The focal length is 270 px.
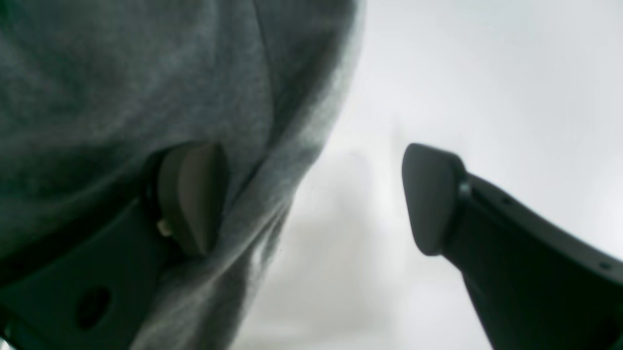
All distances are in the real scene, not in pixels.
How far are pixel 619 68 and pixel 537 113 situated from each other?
7.5 cm

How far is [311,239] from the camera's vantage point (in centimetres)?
14.1

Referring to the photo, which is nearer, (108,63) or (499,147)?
(108,63)

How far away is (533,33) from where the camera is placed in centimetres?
17.8

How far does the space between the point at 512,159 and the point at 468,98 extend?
0.047m

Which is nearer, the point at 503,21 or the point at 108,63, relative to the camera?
the point at 108,63

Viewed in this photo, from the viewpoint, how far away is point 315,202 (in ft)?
0.471

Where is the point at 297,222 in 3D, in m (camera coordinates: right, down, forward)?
(-0.008, 0.025, 0.141)

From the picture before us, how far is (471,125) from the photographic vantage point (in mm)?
167

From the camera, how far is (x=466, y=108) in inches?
6.60

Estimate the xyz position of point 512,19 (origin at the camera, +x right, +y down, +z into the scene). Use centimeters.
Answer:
(13.4, -10.5, 17.6)

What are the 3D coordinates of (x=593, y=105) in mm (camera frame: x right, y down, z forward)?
(190, -47, 177)

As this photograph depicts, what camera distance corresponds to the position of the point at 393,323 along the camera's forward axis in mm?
143

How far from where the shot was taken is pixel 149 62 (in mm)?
92

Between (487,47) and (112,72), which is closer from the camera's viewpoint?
(112,72)

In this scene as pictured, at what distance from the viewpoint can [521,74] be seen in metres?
0.175

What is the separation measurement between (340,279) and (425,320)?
0.173 ft

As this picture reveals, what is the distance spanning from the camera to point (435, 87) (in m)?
0.165

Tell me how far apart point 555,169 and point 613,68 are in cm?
8.8

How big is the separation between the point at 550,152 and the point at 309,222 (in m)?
0.163

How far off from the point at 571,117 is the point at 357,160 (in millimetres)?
152
